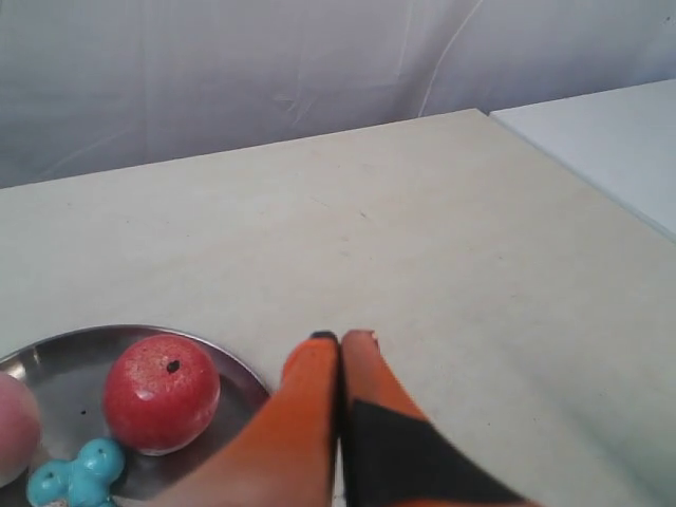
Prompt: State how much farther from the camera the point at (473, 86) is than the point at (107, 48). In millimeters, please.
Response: 449

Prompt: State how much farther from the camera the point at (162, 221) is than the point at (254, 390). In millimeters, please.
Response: 162

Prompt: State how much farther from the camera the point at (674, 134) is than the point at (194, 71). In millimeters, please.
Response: 381

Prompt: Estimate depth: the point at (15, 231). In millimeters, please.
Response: 527

